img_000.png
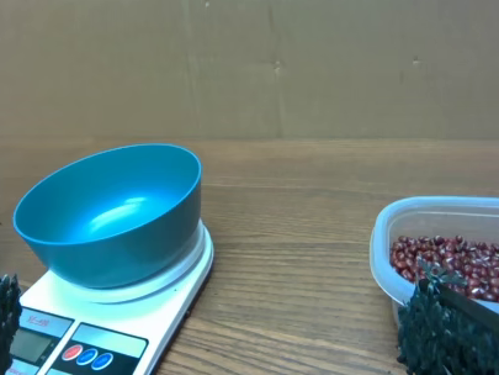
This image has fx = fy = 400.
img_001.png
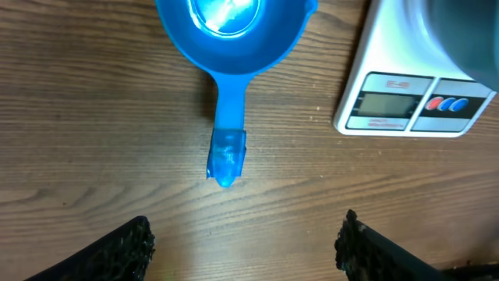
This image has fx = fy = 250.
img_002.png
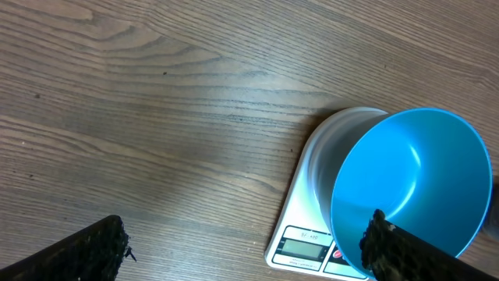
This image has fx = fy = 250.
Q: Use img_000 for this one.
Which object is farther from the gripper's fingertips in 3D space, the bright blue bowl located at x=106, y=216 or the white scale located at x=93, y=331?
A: The bright blue bowl
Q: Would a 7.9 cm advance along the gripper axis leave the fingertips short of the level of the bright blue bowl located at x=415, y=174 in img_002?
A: Yes
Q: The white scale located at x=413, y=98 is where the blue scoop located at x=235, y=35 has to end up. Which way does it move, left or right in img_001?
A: Right
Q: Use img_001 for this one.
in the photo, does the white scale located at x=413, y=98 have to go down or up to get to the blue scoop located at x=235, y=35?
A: Up
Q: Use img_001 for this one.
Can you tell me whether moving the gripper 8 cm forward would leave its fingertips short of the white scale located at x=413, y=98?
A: Yes
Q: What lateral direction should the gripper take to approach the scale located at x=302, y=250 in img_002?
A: Right
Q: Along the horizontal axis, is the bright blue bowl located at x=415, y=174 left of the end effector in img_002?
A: No
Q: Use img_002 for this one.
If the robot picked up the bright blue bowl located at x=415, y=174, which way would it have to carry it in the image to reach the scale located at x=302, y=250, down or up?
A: Down
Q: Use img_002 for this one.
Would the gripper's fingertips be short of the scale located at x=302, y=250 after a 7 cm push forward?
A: Yes
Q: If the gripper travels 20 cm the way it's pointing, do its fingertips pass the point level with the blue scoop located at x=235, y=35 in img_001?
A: Yes
